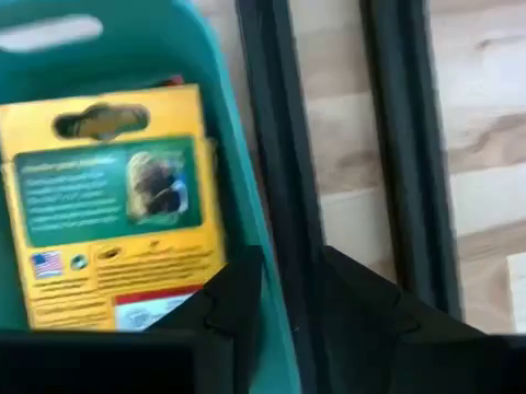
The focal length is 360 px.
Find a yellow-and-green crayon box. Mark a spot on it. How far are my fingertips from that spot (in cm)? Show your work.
Where the fingertips would meet: at (289, 259), depth ≈ 10.9 cm
Yellow-and-green crayon box: at (107, 171), depth ≈ 11.5 cm
Forward = object depth − fingertip depth = 11.5 − 10.9 = 0.6 cm
Right of the fingertips ≈ -5.8 cm
Down from the fingertips ≈ -2.7 cm
Distance = √(forward² + right² + down²) = √(0.6² + (-5.8)² + (-2.7)²) = 6.4 cm
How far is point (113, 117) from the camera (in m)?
0.11
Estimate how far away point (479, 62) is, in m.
0.17
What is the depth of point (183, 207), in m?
0.12
